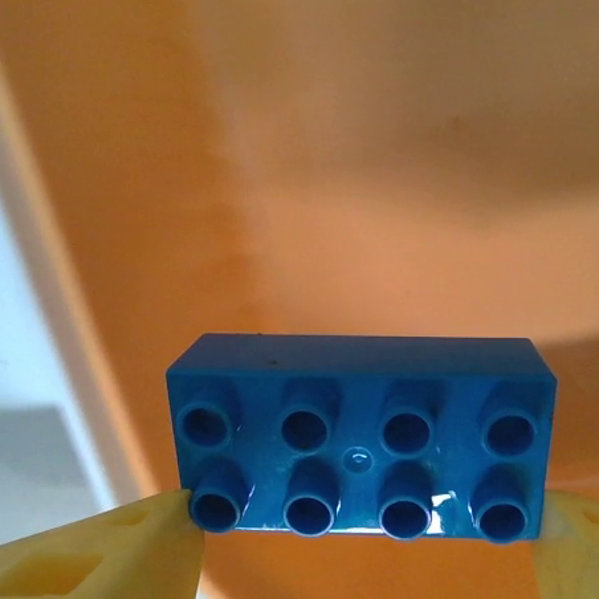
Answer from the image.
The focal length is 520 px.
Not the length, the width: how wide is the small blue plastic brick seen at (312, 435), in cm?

3.5

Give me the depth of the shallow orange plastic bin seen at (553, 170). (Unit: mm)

134

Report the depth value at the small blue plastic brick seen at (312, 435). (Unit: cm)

8.6

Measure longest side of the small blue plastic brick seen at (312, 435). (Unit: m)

0.062

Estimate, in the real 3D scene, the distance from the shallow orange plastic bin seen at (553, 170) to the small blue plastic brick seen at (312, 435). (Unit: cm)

9.4

